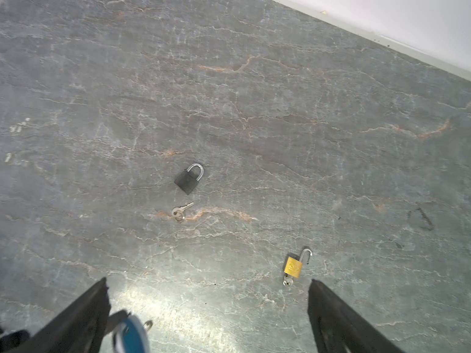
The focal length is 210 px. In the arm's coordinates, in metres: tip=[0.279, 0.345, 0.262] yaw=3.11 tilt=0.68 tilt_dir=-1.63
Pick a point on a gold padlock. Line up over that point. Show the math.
Gold padlock: at (294, 265)
Where the gripper would land: (203, 242)
Error right in the picture ~ 0.144 m
Error up in the picture ~ -0.034 m
Picture right, in the arm's axes = (cos(yaw), sin(yaw)) = (cos(3.11), sin(3.11)) = (-1.000, 0.032)
Picture up, in the arm's axes = (-sin(yaw), cos(yaw)) = (-0.032, -1.000)
Move = error right * picture right + error up * picture up = 0.144 * (-1.000, 0.032) + (-0.034) * (-0.032, -1.000) = (-0.143, 0.039) m
Target = tip + move = (0.279, 0.345) + (-0.143, 0.039) = (0.136, 0.384) m
Distance to move = sqrt((-0.143)**2 + 0.039**2) = 0.148 m
Lined up already (within 0.02 m)? 0.148 >= 0.02, so no
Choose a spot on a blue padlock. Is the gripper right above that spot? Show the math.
Blue padlock: at (131, 340)
Where the gripper would land: (203, 242)
Error right in the picture ~ -0.039 m
Error up in the picture ~ -0.026 m
Picture right, in the arm's axes = (cos(yaw), sin(yaw)) = (cos(3.11), sin(3.11)) = (-1.000, 0.032)
Picture up, in the arm's axes = (-sin(yaw), cos(yaw)) = (-0.032, -1.000)
Move = error right * picture right + error up * picture up = -0.039 * (-1.000, 0.032) + (-0.026) * (-0.032, -1.000) = (0.040, 0.025) m
Target = tip + move = (0.279, 0.345) + (0.040, 0.025) = (0.319, 0.370) m
Distance to move = sqrt(0.040**2 + 0.025**2) = 0.047 m
Lined up (within 0.02 m)? 0.047 >= 0.02, so no
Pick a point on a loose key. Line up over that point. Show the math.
Loose key: at (179, 212)
Where the gripper would land: (203, 242)
Error right in the picture ~ -0.039 m
Error up in the picture ~ 0.046 m
Picture right, in the arm's axes = (cos(yaw), sin(yaw)) = (cos(3.11), sin(3.11)) = (-1.000, 0.032)
Picture up, in the arm's axes = (-sin(yaw), cos(yaw)) = (-0.032, -1.000)
Move = error right * picture right + error up * picture up = -0.039 * (-1.000, 0.032) + 0.046 * (-0.032, -1.000) = (0.038, -0.047) m
Target = tip + move = (0.279, 0.345) + (0.038, -0.047) = (0.317, 0.298) m
Distance to move = sqrt(0.038**2 + (-0.047)**2) = 0.060 m
Lined up already (within 0.02 m)? 0.060 >= 0.02, so no
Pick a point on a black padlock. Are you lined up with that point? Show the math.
Black padlock: at (189, 178)
Where the gripper would land: (203, 242)
Error right in the picture ~ -0.024 m
Error up in the picture ~ 0.096 m
Picture right, in the arm's axes = (cos(yaw), sin(yaw)) = (cos(3.11), sin(3.11)) = (-1.000, 0.032)
Picture up, in the arm's axes = (-sin(yaw), cos(yaw)) = (-0.032, -1.000)
Move = error right * picture right + error up * picture up = -0.024 * (-1.000, 0.032) + 0.096 * (-0.032, -1.000) = (0.021, -0.097) m
Target = tip + move = (0.279, 0.345) + (0.021, -0.097) = (0.300, 0.248) m
Distance to move = sqrt(0.021**2 + (-0.097)**2) = 0.099 m
Lined up (within 0.02 m)? 0.099 >= 0.02, so no
